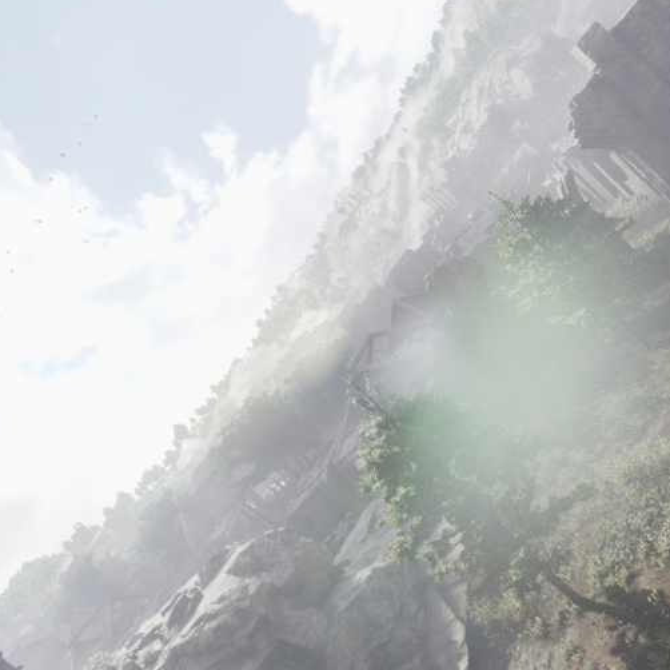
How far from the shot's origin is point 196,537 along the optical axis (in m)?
37.9

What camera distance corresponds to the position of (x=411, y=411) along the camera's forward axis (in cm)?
1111

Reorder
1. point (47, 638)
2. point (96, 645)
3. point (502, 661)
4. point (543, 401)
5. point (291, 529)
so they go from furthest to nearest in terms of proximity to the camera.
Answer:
point (47, 638)
point (96, 645)
point (543, 401)
point (291, 529)
point (502, 661)

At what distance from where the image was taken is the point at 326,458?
36772 millimetres

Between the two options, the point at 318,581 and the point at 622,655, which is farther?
the point at 318,581

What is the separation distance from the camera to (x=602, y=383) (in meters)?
17.8

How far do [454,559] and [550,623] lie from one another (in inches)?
153

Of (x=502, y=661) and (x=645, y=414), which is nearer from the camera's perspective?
(x=502, y=661)

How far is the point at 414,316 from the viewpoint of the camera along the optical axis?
37937mm

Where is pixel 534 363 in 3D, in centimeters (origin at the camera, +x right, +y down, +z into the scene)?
(1219, 177, 2524)

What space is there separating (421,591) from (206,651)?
7033 millimetres

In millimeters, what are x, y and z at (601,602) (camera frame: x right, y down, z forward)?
(6596, 6618, 9950)

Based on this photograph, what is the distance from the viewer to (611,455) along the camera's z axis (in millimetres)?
13811

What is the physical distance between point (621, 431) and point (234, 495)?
177 ft

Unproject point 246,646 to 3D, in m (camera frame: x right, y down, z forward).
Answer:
(-2.59, 9.25, 12.50)

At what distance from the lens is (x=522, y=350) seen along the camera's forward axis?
997 inches

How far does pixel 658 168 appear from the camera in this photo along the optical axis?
22275mm

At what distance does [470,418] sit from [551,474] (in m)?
8.21

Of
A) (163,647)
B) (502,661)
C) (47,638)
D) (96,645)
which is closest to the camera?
(502,661)

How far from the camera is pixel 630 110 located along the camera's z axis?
22.2 m

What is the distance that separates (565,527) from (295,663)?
370 inches

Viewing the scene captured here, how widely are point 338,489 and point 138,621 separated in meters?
18.8

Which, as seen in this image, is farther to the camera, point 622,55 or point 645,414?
point 622,55
